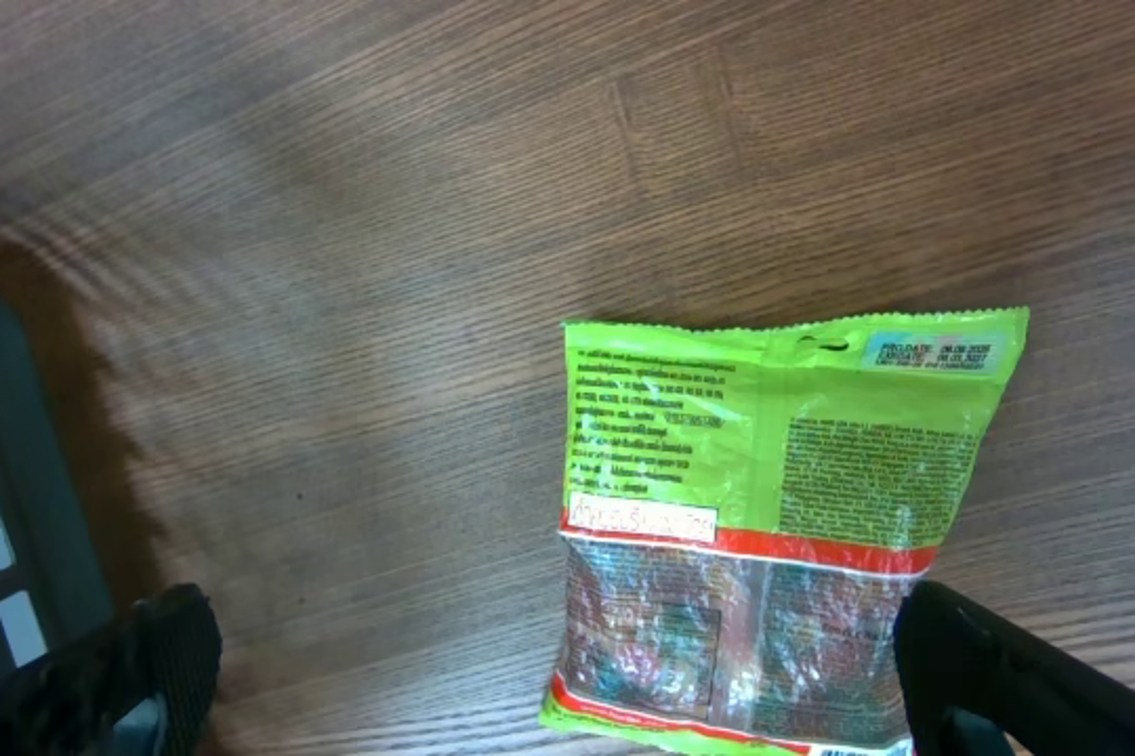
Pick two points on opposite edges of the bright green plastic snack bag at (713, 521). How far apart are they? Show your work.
Physical span ≈ 12.3 cm
Opposite edges: (564, 512), (942, 536)
Span in the image = √((942 − 564)² + (536 − 512)²) = 379 px
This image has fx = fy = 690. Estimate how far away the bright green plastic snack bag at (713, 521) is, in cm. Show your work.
Distance = focal length × physical span ÷ span in the image = 690 × 12.3 ÷ 379 = 22.4 cm
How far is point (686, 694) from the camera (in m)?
0.24
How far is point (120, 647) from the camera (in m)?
0.08
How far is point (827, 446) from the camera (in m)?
0.22
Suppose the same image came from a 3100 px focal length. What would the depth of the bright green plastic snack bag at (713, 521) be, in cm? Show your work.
Distance = focal length × physical span ÷ span in the image = 3100 × 12.3 ÷ 379 = 100.6 cm
